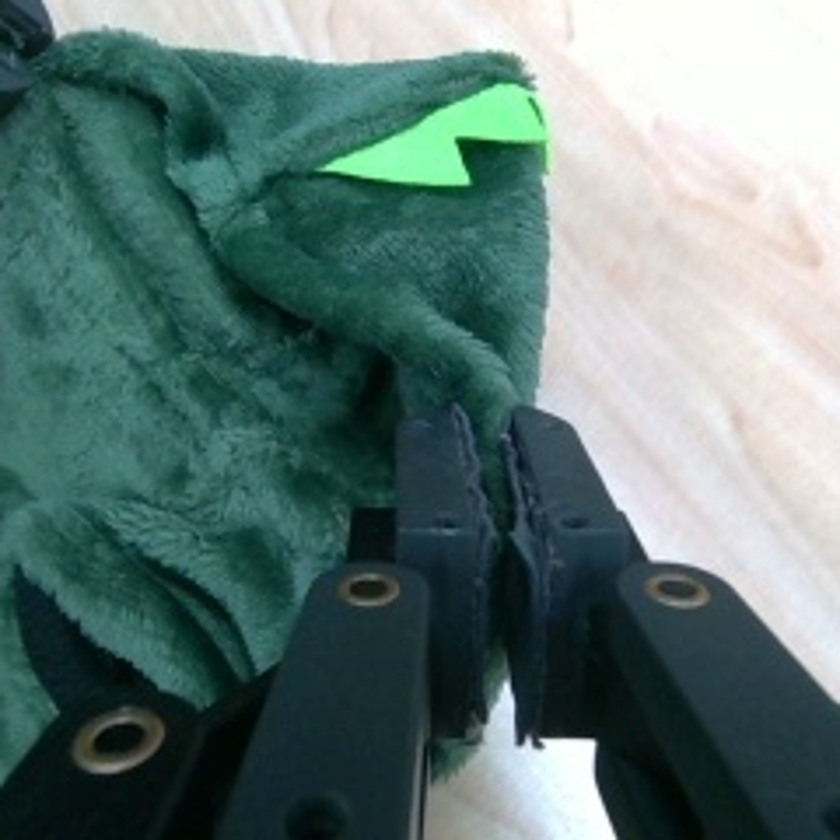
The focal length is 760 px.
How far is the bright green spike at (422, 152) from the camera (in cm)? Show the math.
True span ≈ 3.3 cm
Endpoints: (343, 176), (544, 117)
Apparent span = √((544 - 343)² + (176 - 117)²) = 209 px
Distance from the camera = focal length · true span / apparent span = 760 · 3.3 / 209 = 12.0 cm
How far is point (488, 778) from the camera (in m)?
0.16
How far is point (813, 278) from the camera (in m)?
0.20
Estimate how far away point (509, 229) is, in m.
0.11
